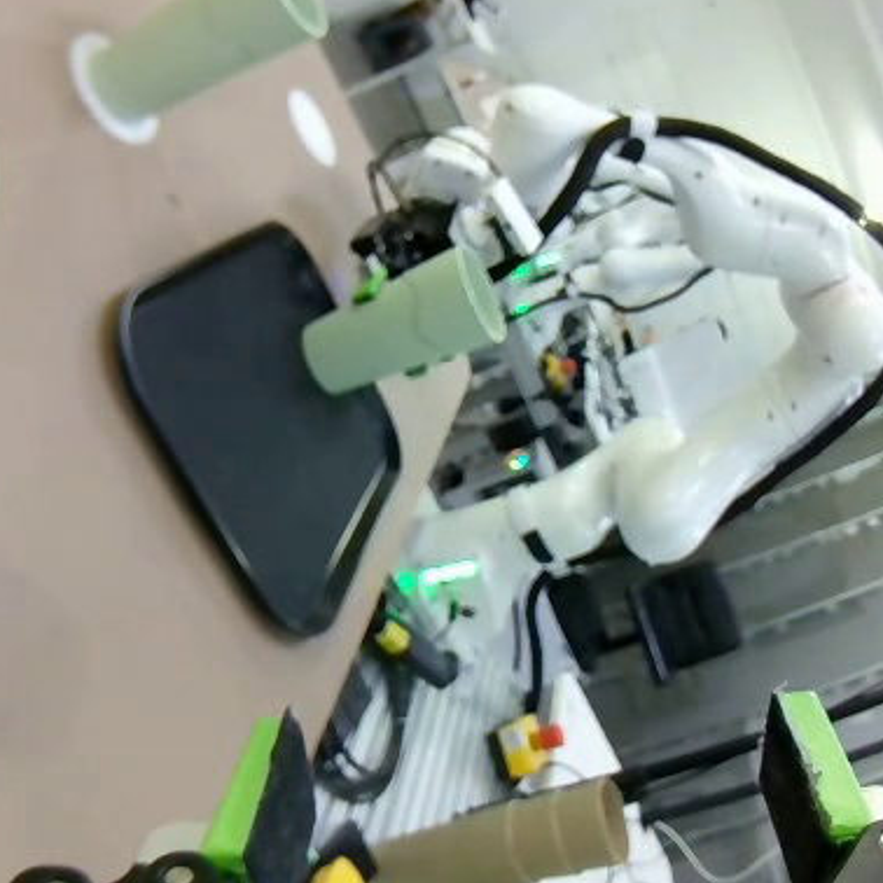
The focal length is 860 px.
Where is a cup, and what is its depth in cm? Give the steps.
Position in the image: (440, 311)
Edge pixels: (387, 282), (415, 366)
Apparent size = sqrt((415 - 387)**2 + (366 - 282)**2) = 89 px
Physical size ~ 7.5 cm
Depth = focal length * physical size / apparent size = 860 * 7.5 / 89 = 72.5 cm
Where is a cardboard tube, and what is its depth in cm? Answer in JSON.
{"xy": [512, 844], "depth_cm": 72.8}
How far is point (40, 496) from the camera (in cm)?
38.8
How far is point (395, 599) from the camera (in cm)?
104.4
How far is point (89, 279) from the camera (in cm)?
48.1
